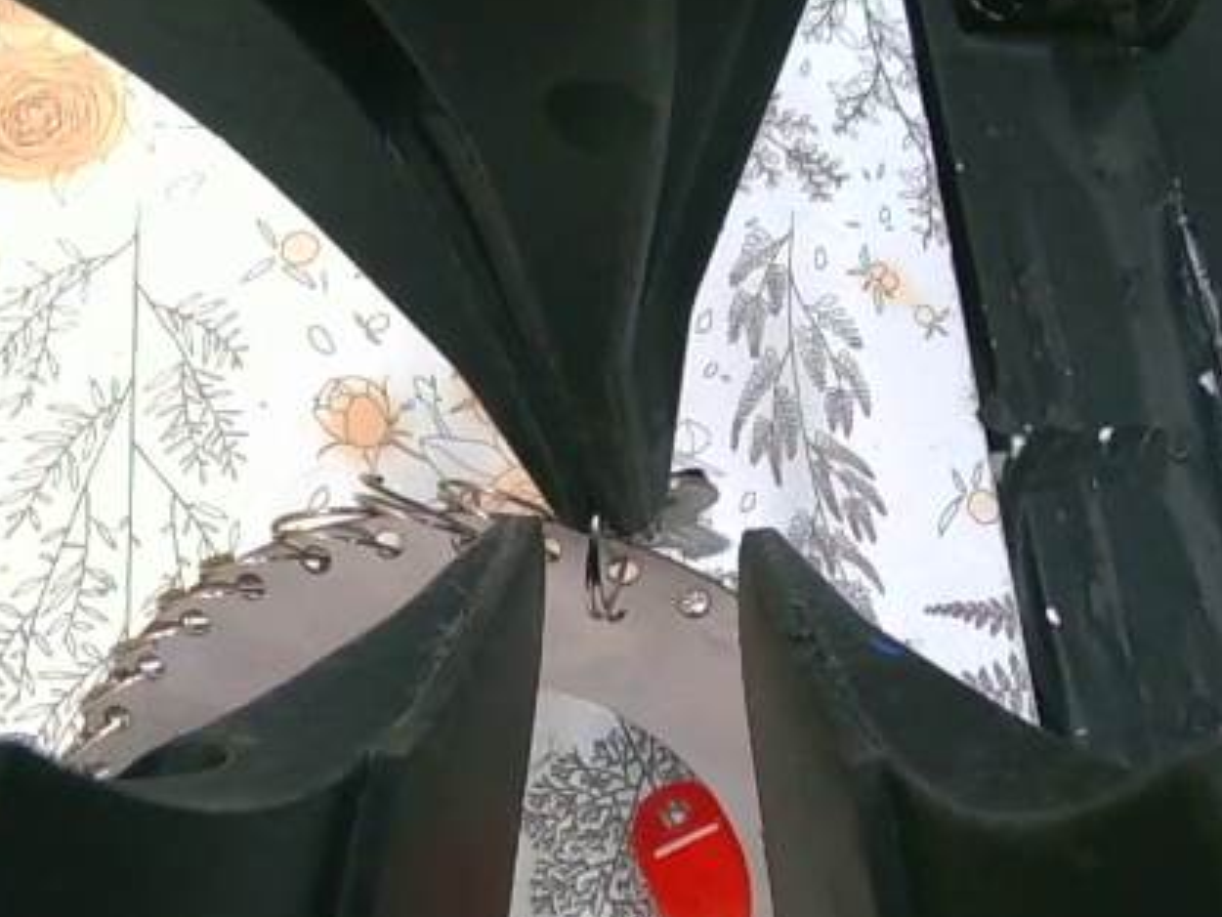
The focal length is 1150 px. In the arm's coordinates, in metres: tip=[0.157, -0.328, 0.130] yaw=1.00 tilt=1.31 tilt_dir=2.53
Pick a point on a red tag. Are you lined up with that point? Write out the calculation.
Red tag: at (687, 845)
Spot straight below the gripper: (637, 548)
Gap right in the picture: about 0.022 m
Gap up in the picture: about -0.029 m
Picture right, in the arm's axes = (cos(yaw), sin(yaw)) = (cos(1.00), sin(1.00)) = (0.540, 0.841)
Picture up, in the arm's axes = (-sin(yaw), cos(yaw)) = (-0.841, 0.540)
Move = gap right * picture right + gap up * picture up = 0.022 * (0.540, 0.841) + (-0.029) * (-0.841, 0.540) = (0.036, 0.003) m
Goal = tip + move = (0.157, -0.328) + (0.036, 0.003) = (0.193, -0.325) m
Distance to move = sqrt(0.036^2 + 0.003^2) = 0.036 m
Lined up (within 0.02 m)? 0.036 >= 0.02, so no
